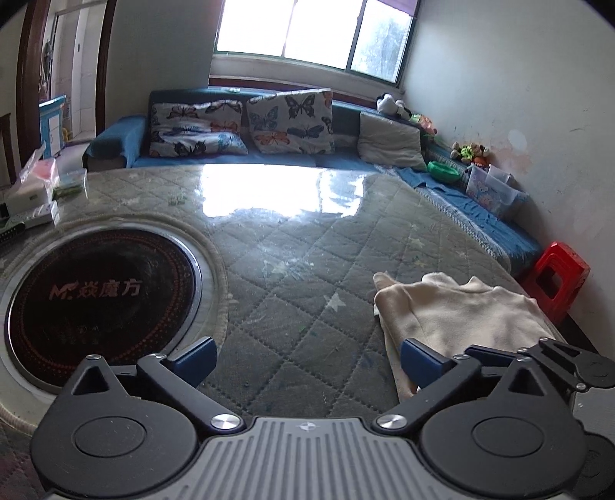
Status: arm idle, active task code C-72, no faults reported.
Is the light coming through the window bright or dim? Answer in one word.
Bright
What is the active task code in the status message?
C-72
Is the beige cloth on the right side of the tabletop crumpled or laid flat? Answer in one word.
Crumpled
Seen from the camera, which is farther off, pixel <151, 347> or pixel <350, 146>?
Pixel <350, 146>
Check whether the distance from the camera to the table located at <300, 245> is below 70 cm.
Yes
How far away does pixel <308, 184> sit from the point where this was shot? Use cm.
52.6 cm
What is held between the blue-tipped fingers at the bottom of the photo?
Nothing, the gap is empty
